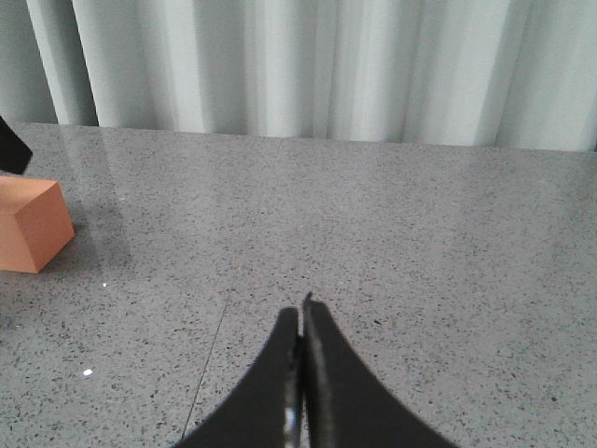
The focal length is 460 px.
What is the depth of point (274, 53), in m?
0.617
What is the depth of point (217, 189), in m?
0.537
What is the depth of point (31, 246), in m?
0.396
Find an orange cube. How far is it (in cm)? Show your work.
Pixel: (31, 225)
Endpoints: (37, 179), (37, 272)
Size in pixels = 272 - 179 = 93 px
True size ≈ 8.3 cm
Depth = focal length · true size / size in pixels = 460 · 8.3 / 93 = 41.1 cm
